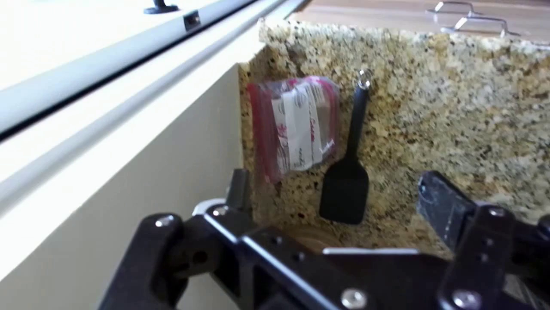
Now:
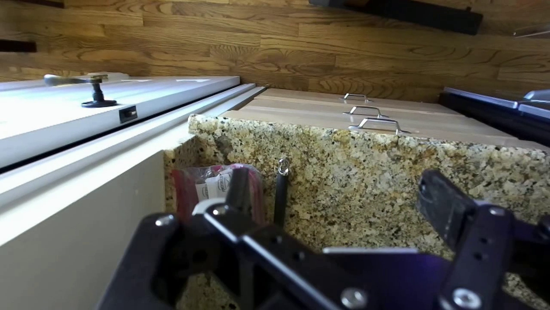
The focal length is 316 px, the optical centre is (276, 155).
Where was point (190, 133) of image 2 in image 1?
[261, 42]
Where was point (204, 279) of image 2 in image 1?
[273, 190]
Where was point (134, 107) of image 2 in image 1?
[197, 13]
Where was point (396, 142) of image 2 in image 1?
[507, 48]
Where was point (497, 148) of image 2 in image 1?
out of view
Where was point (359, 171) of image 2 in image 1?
[454, 83]
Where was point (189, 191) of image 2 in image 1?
[265, 107]
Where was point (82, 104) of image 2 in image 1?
[145, 10]
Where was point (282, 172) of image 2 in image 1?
[363, 85]
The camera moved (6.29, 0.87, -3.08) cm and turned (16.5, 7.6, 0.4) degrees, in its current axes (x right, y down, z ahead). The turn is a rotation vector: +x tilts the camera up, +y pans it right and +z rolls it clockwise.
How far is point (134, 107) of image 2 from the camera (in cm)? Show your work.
Same point in image 1: (197, 13)
Lens distortion: small
Corrected for the turn = (197, 13) rotated by (-16.5, -7.6, -0.4) degrees = (158, 110)
Shift in x = 158 - 134 = 24 px
Pixels from centre = 158 - 276 = -118 px
Depth = (focal length * move right - pixels from centre * move ahead) / shift = (316 * 6.29 - (-118) * (-3.08)) / 24 = (1987.64 - 363.44) / 24 = 1624.2 / 24 = 67.7 cm
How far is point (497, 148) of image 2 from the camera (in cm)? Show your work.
Same point in image 1: out of view, so can't triangulate
Depth by eye: about 55.8 cm
